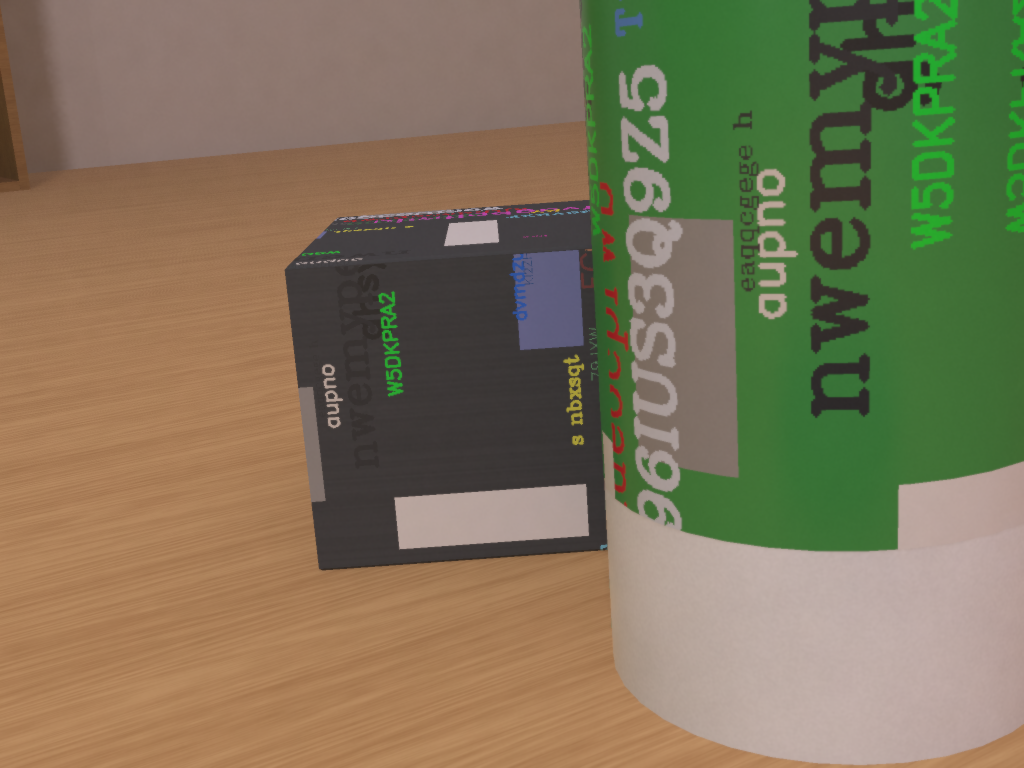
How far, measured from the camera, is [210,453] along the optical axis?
0.42 meters

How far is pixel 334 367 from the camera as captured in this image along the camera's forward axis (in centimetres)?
29.8

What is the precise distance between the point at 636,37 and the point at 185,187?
5.070 ft

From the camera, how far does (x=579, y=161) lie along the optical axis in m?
1.63

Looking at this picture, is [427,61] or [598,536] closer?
[598,536]

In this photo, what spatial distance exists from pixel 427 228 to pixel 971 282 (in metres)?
0.18

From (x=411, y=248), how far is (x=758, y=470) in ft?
0.44

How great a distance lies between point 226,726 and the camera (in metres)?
0.24

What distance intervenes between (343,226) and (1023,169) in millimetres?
219

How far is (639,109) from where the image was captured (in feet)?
0.66

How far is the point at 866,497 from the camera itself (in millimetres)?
199

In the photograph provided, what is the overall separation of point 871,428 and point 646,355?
1.59 inches

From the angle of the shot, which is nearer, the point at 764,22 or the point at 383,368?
the point at 764,22

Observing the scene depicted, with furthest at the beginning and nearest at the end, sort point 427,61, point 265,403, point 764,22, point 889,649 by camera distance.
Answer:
point 427,61 > point 265,403 > point 889,649 > point 764,22

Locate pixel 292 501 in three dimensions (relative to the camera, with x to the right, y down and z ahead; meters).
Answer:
(-0.066, 0.036, 0.366)

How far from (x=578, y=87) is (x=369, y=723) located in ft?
9.02

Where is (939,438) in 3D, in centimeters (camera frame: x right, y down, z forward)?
(7.0, 0.9, 19.7)

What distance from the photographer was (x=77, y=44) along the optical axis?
2.28m

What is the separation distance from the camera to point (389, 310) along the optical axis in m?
0.29

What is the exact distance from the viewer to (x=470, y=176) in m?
1.51

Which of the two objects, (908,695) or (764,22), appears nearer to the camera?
(764,22)

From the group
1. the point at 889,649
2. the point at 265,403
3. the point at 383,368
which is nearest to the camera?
the point at 889,649

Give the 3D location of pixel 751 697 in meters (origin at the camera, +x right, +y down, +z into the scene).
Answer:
(0.042, 0.056, 0.214)
